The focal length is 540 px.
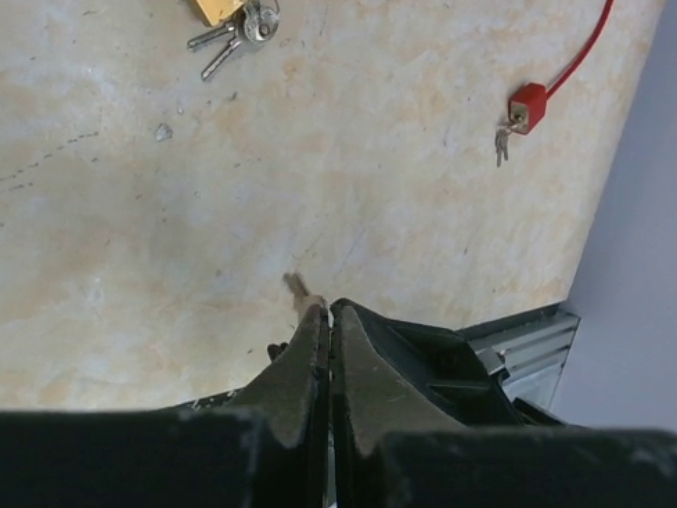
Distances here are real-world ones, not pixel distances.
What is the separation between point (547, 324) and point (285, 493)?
2.346ft

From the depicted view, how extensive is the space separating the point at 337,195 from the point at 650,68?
520mm

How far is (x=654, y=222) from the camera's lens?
26.81 inches

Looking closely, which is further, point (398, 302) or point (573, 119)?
point (573, 119)

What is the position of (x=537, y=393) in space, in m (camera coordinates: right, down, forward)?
(0.277, 0.194, 0.754)

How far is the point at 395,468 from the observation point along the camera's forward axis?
3.4 cm

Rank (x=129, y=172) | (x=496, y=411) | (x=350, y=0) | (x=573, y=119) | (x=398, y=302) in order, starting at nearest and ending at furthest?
(x=496, y=411) → (x=129, y=172) → (x=350, y=0) → (x=398, y=302) → (x=573, y=119)

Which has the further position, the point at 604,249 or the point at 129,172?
the point at 604,249

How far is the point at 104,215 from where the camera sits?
0.847 feet

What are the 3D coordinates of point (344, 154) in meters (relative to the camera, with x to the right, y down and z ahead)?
(0.003, -0.065, 0.353)

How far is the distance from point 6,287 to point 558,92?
1.595ft

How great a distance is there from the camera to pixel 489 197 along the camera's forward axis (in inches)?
19.55

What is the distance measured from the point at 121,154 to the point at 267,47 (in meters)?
0.10

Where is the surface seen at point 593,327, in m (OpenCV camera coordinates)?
(0.353, 0.102, 0.753)

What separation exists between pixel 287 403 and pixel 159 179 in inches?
8.49

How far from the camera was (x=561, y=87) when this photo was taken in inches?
20.42

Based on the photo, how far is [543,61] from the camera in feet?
1.58

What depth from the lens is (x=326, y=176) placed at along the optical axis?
0.35m

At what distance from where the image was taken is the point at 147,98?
0.25m

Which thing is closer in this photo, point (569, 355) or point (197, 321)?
point (197, 321)

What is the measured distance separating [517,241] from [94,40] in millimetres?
450

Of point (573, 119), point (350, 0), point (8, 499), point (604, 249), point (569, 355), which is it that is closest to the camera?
point (8, 499)

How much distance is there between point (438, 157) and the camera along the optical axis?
422mm
